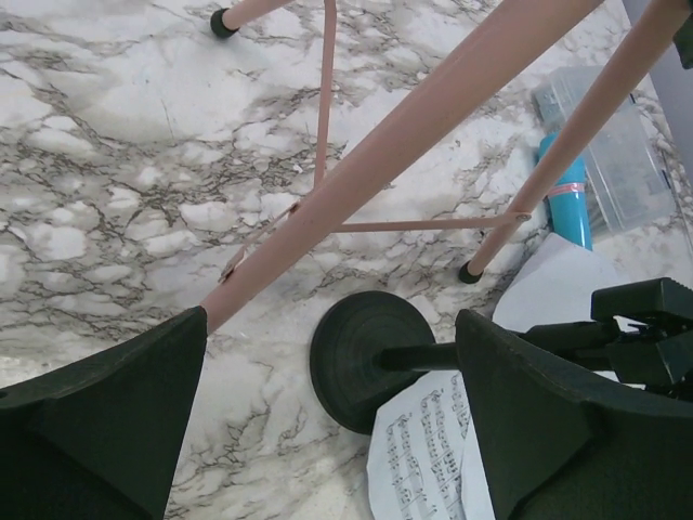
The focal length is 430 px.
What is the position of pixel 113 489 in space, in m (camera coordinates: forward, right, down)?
(0.090, -0.051, 0.048)

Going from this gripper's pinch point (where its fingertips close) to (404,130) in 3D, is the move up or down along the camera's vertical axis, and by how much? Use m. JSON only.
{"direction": "up", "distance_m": 0.056}

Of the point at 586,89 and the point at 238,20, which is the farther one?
the point at 586,89

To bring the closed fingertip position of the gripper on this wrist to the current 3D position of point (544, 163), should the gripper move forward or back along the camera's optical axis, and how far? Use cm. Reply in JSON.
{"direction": "forward", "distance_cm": 5.9}

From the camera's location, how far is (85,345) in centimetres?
25.4

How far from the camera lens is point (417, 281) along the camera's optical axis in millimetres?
376

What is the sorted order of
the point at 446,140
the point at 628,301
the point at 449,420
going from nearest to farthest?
the point at 628,301
the point at 449,420
the point at 446,140

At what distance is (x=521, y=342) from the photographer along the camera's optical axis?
110 millimetres

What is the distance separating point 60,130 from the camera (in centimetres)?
27.4

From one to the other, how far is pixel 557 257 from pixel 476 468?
20.8 cm

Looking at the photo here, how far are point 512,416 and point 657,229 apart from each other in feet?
2.040

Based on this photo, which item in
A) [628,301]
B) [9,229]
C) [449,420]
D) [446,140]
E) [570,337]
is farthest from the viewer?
[446,140]

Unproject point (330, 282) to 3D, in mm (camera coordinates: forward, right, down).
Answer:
(337, -15, 13)

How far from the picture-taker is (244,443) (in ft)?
0.923

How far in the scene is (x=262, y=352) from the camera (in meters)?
0.301

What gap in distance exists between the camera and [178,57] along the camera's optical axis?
32.2cm

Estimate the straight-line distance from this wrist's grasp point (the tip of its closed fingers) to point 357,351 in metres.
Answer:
0.171

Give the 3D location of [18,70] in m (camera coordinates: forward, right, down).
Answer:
(0.271, -0.214, -0.125)

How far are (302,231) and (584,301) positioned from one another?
39.1 centimetres

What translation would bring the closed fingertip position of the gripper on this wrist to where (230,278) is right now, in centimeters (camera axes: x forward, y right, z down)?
(1.3, -3.9, -1.4)

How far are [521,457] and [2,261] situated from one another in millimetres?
288

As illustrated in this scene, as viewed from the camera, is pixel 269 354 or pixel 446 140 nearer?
pixel 269 354

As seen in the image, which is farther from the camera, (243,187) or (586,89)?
(586,89)

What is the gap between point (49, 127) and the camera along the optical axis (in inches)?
10.70

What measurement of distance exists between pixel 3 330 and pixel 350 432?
0.752 feet

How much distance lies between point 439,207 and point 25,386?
1.198ft

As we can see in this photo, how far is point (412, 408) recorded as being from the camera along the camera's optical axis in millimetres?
320
